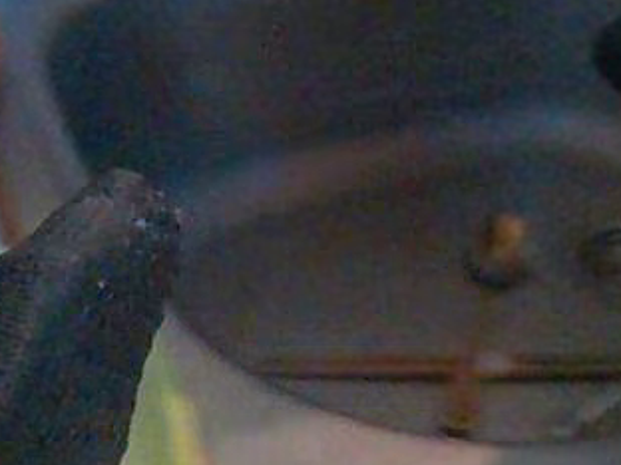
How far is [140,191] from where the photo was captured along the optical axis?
98 mm

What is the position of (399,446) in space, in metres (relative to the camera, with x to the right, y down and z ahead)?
(0.023, 0.054, 0.207)

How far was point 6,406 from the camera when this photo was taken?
0.211ft

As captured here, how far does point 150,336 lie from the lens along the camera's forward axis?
3.72 inches

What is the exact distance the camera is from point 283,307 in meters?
0.496

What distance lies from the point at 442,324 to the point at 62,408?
43.7cm

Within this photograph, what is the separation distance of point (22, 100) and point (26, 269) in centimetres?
26.7

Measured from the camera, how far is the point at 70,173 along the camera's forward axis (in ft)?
0.950

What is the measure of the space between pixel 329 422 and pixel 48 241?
142mm

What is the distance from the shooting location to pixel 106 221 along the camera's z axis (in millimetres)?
87

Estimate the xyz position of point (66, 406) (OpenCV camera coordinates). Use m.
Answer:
(-0.021, 0.015, 0.073)

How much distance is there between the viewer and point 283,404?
0.709 feet

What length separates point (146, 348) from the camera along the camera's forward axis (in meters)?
0.093

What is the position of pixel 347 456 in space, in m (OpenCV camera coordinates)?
(0.009, 0.055, 0.204)

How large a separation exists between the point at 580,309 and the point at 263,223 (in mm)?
213

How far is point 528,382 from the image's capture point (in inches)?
18.43

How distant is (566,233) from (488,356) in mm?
128
